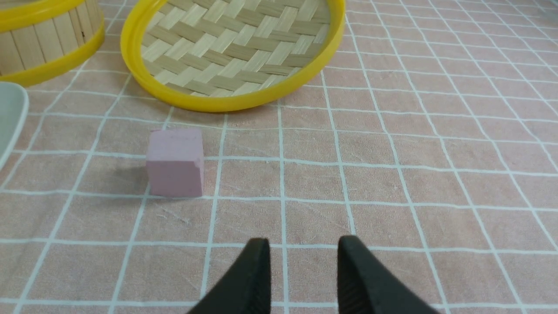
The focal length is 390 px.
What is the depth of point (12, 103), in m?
0.31
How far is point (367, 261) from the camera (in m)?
0.10
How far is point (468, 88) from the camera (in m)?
0.42
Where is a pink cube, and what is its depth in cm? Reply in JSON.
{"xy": [175, 149], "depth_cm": 26.3}
